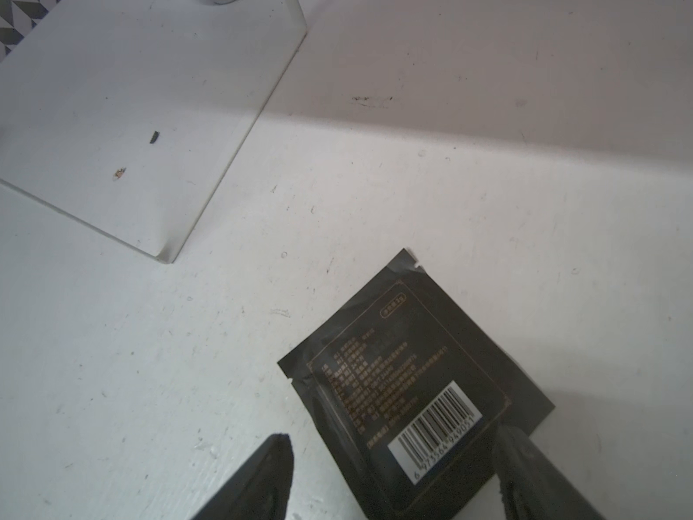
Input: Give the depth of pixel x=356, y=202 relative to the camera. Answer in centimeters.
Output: 16.9
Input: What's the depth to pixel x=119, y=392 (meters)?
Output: 0.163
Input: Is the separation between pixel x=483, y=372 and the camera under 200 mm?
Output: Yes
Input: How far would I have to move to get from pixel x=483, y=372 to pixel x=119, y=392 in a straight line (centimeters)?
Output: 18.3
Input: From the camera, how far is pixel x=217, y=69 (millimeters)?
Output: 254
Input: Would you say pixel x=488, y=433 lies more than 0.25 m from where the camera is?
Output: No
